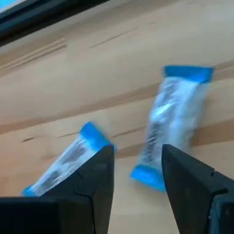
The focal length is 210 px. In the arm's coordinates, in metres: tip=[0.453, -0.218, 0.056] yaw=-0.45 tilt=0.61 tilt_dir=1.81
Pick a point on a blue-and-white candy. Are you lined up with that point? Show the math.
Blue-and-white candy: pixel (173, 123)
Going straight down, the gripper lands at: (165, 148)
Gap right in the image ≈ 0.011 m
Gap up in the image ≈ 0.017 m
Image right, in the arm's axes = (cos(yaw), sin(yaw)) = (cos(-0.45), sin(-0.45)) = (0.900, -0.435)
Image up, in the arm's axes = (-sin(yaw), cos(yaw)) = (0.435, 0.900)
Move = gap right * image right + gap up * image up = 0.011 * (0.900, -0.435) + 0.017 * (0.435, 0.900) = (0.017, 0.011) m
Goal = tip + move = (0.453, -0.218) + (0.017, 0.011) = (0.470, -0.207) m
Length of the move = sqrt(0.017^2 + 0.011^2) = 0.02025 m
Lined up (within 0.02 m)? 0.02025 >= 0.02, so no
